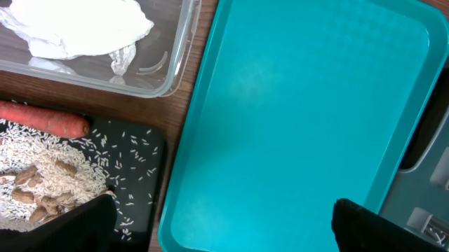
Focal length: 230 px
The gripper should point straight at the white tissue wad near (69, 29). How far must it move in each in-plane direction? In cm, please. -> left 15.1cm, then up 6.1cm
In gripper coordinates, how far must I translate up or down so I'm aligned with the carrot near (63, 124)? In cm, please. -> down 3.4cm
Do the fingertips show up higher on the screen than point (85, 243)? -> yes
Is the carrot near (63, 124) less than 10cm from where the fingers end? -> no
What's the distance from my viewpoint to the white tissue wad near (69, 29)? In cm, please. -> 21.9cm
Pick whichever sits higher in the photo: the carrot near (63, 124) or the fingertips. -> the carrot near (63, 124)
